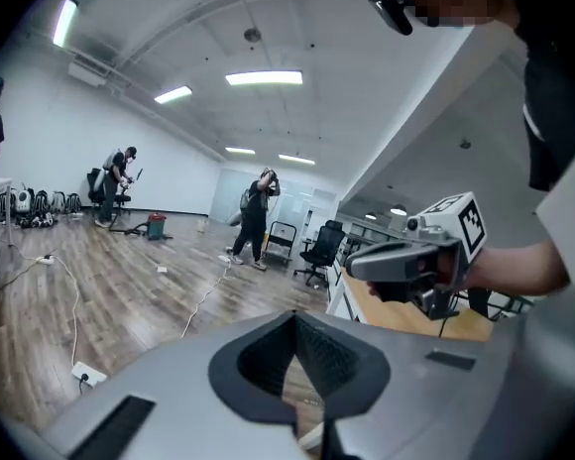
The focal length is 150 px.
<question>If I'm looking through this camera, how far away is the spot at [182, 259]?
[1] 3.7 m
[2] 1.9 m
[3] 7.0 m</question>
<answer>2</answer>
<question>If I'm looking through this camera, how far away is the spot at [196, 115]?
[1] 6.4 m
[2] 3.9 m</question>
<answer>2</answer>
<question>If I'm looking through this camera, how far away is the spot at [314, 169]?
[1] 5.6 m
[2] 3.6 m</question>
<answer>1</answer>
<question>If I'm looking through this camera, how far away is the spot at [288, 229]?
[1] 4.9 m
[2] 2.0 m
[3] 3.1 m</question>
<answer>3</answer>
